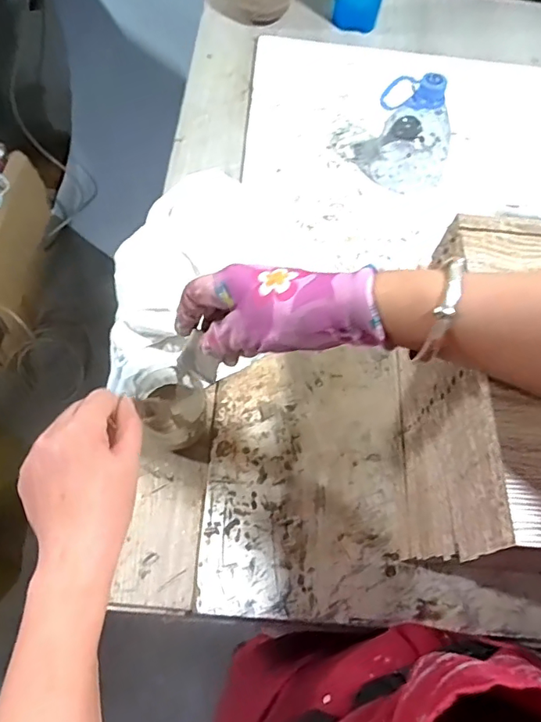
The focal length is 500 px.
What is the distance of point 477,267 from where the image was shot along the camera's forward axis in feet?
1.152

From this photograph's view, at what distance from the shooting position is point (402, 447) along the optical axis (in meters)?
0.481

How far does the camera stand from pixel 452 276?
0.886 feet

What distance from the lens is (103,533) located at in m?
0.301

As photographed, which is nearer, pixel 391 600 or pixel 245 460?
pixel 391 600

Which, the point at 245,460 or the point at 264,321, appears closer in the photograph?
the point at 264,321

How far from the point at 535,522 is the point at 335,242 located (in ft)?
1.436

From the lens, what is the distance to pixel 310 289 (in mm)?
298

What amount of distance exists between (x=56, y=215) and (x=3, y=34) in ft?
1.768

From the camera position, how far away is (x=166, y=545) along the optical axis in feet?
1.439

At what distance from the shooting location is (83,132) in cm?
160.0

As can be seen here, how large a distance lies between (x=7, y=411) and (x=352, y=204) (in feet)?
4.134

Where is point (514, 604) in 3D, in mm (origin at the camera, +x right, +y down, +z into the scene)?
(217, 217, 444)

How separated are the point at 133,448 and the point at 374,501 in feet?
0.812

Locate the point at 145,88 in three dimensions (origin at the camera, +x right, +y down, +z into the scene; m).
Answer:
(-0.350, -0.763, 1.408)

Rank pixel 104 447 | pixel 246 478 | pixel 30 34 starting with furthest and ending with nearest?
pixel 30 34 > pixel 246 478 > pixel 104 447

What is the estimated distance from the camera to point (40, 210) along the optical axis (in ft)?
4.229

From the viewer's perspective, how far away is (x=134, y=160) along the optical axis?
1.567 meters

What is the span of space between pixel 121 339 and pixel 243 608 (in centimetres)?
29.0

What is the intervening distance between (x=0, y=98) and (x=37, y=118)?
13.0cm

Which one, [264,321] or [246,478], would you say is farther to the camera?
[246,478]

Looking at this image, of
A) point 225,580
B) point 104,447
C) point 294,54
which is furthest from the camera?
point 294,54

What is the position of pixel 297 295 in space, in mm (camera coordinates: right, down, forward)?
(16, -39, 299)
